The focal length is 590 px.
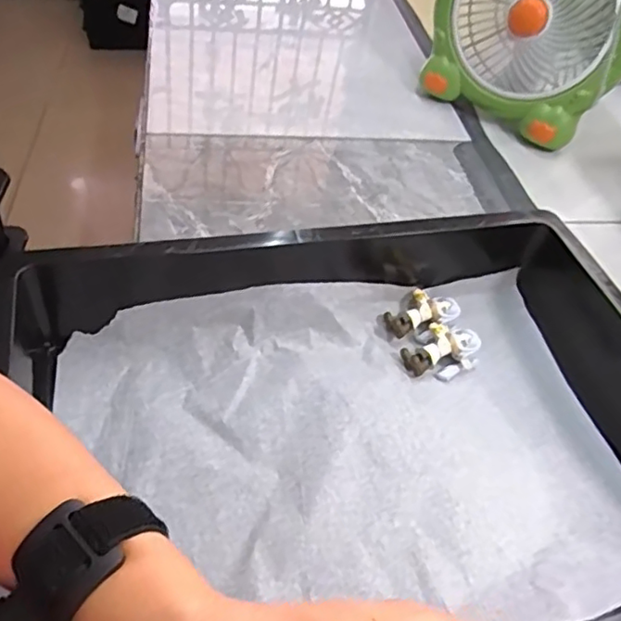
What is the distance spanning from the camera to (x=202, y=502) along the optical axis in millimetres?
392

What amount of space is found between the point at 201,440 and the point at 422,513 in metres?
0.159

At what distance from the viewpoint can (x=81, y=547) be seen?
211mm

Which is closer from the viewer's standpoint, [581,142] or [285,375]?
[285,375]

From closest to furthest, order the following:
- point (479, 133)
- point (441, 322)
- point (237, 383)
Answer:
point (237, 383) < point (441, 322) < point (479, 133)

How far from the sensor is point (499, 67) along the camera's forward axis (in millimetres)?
817

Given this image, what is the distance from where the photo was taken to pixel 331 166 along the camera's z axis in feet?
2.273

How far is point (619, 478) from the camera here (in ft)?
1.473

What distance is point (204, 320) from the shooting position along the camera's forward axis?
1.569ft

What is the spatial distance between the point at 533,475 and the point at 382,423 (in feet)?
0.376

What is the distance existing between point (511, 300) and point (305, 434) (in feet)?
0.778

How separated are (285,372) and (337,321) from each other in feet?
0.216

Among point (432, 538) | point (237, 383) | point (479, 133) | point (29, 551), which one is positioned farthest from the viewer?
point (479, 133)

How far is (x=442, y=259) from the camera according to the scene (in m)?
0.536

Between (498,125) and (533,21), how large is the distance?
0.451 ft

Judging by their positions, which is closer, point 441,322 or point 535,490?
point 535,490

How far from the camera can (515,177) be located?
0.712 metres

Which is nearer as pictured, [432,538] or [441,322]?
[432,538]

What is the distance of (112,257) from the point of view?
420 mm

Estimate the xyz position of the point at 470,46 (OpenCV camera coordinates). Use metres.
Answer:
(0.213, -0.354, 0.811)

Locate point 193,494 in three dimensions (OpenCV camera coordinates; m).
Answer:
(-0.079, 0.123, 0.394)

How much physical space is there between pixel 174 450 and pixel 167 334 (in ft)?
0.346

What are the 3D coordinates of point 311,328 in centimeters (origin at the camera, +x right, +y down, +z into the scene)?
(0.0, 1.5, 49.4)
